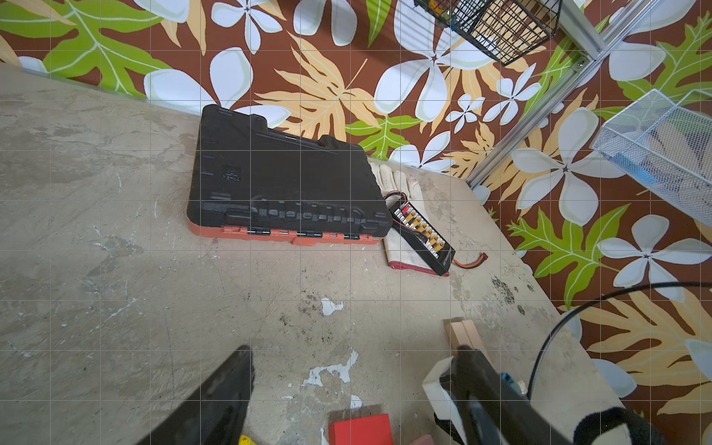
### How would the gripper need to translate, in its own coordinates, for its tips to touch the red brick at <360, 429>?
0.7 cm to the right, then 18.0 cm down, then 6.5 cm forward

